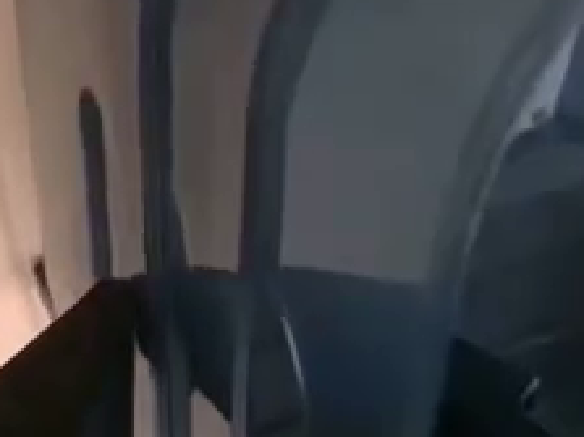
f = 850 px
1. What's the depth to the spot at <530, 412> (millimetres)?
75 mm.
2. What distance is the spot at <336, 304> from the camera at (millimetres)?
80 mm.
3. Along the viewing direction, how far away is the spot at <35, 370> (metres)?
0.076 m.
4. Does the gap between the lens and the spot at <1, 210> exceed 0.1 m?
Yep.
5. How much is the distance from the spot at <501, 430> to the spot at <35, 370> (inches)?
1.6 in.
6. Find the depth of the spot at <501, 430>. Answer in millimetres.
70 mm.
